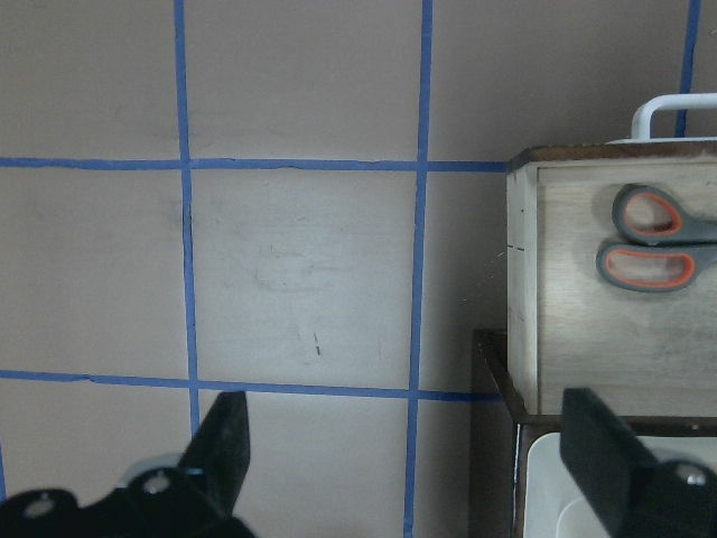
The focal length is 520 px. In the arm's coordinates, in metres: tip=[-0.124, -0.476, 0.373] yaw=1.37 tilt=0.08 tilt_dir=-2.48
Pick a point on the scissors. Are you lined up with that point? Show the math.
Scissors: at (670, 247)
Spot straight below the gripper: (411, 248)
Error right in the image ≈ 0.192 m
Error up in the image ≈ 0.016 m
Image right, in the arm's axes = (cos(yaw), sin(yaw)) = (cos(1.37), sin(1.37)) = (0.199, 0.980)
Image up, in the arm's axes = (-sin(yaw), cos(yaw)) = (-0.980, 0.199)
Move = error right * image right + error up * image up = 0.192 * (0.199, 0.980) + 0.016 * (-0.980, 0.199) = (0.023, 0.191) m
Target = tip + move = (-0.124, -0.476) + (0.023, 0.191) = (-0.101, -0.285) m
Distance to move = sqrt(0.023^2 + 0.191^2) = 0.192 m
Lined up (within 0.02 m)? 0.192 >= 0.02, so no
